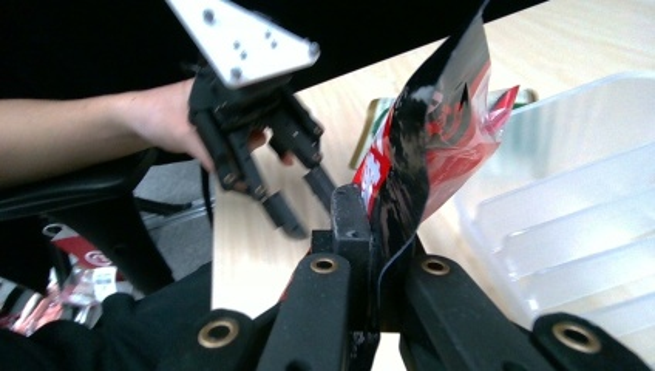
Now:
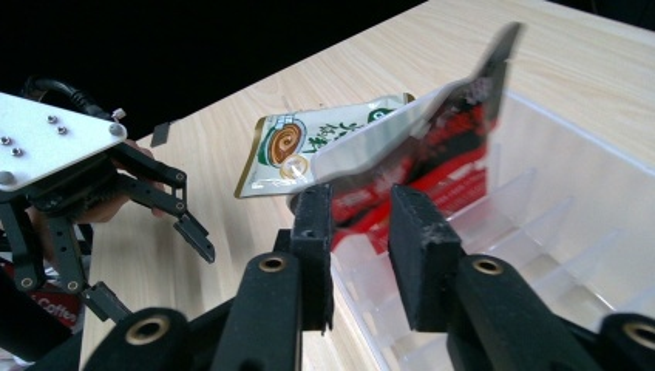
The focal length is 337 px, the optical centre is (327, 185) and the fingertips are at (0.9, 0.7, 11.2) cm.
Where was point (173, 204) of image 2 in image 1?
[312, 154]
